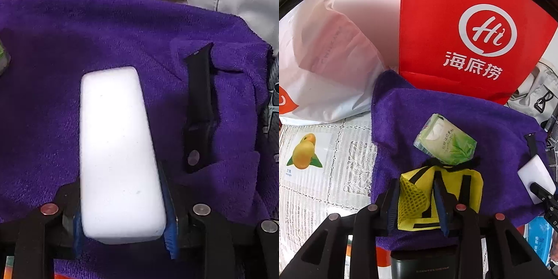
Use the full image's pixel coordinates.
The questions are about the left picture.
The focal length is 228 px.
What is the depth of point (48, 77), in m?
0.19
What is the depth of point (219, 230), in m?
0.06
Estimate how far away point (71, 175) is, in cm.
14.9
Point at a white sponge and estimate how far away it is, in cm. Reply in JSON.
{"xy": [116, 145], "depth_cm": 9.5}
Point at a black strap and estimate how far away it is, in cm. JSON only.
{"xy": [198, 115], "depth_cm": 15.3}
